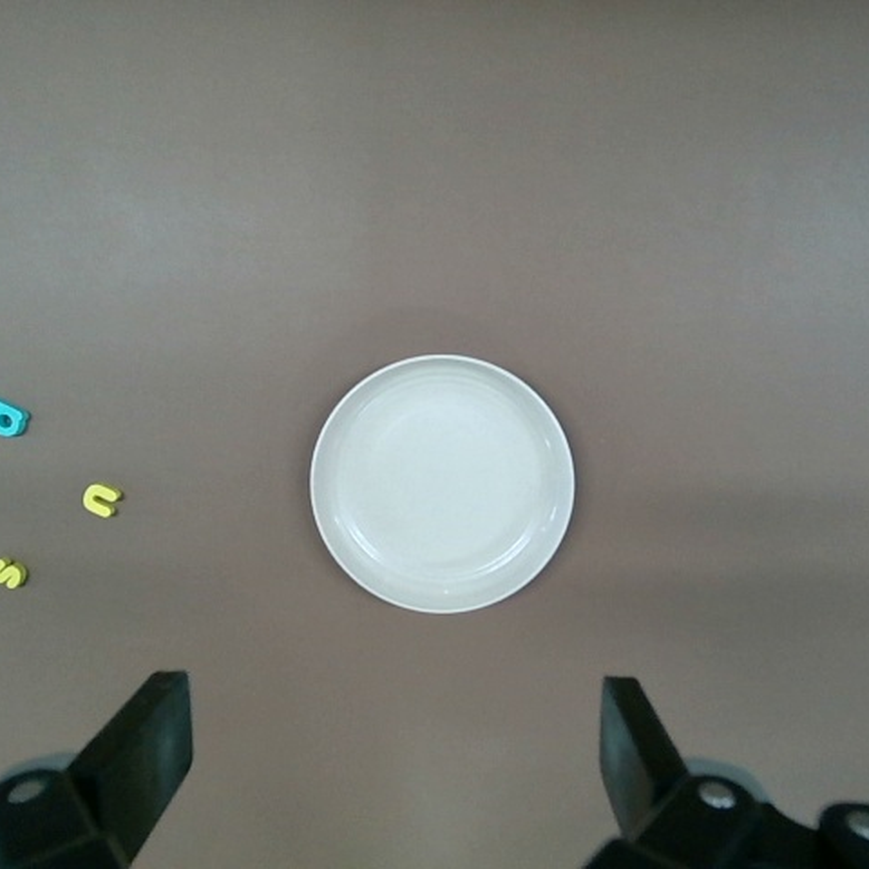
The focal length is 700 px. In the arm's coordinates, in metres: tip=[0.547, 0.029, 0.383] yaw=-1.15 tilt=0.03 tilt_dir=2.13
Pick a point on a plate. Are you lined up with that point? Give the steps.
Plate: pixel (440, 466)
Going straight down, the gripper lands at: (442, 455)
Error right in the image ≈ -0.003 m
Error up in the image ≈ -0.009 m
Image right, in the arm's axes = (cos(yaw), sin(yaw)) = (cos(-1.15), sin(-1.15)) = (0.408, -0.913)
Image up, in the arm's axes = (-sin(yaw), cos(yaw)) = (0.913, 0.408)
Move = error right * image right + error up * image up = -0.003 * (0.408, -0.913) + (-0.009) * (0.913, 0.408) = (-0.009, -0.001) m
New position = tip + move = (0.547, 0.029) + (-0.009, -0.001) = (0.538, 0.028) m
Distance to move = sqrt((-0.009)^2 + (-0.001)^2) = 0.009 m
Lined up (within 0.02 m)? 0.009 < 0.02, so yes
